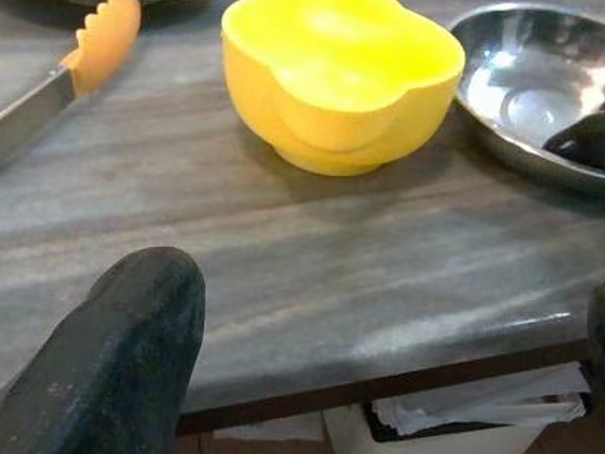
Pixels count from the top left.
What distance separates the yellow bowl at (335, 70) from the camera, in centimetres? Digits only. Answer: 30.3
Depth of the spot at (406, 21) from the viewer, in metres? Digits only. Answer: 0.302
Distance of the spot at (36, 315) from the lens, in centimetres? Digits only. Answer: 20.0
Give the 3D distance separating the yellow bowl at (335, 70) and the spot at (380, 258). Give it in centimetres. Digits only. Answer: 11.3
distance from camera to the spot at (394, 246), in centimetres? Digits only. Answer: 24.3
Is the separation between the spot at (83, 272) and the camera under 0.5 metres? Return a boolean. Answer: True
